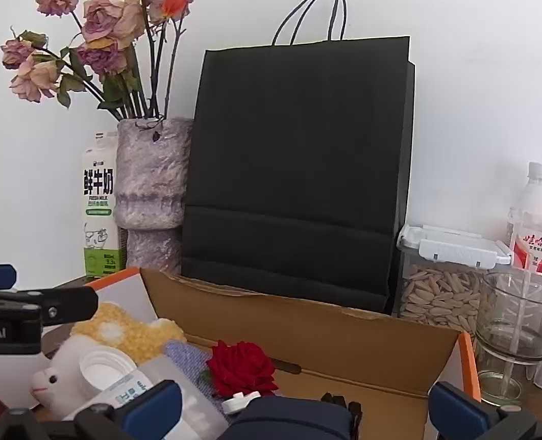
Tell me how much more distant the point at (431, 114) is than the dark navy pouch near (290, 435). In centimeters, please.
28.6 centimeters.
What's the range from the camera to the point at (460, 191)? In centimeters, please.
42.7 centimeters.
Guess how far the point at (498, 169) is from the lens. In centimeters, please.
40.3 centimeters.
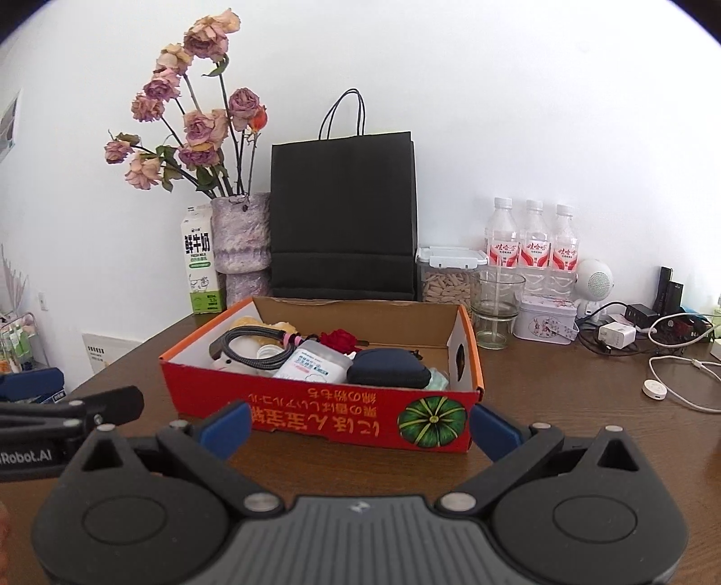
Tell me how much more distant the small tin near (545, 319) is than the dark blue zip pouch near (390, 371). In centimeters, please.
20.9 centimeters.
What's the range from the camera to the point at (152, 454)? In centimeters, please.
7.2 centimeters.
Guess how far the red fabric rose near (340, 337) is from the lens. In centimeters, please.
43.8 centimeters.
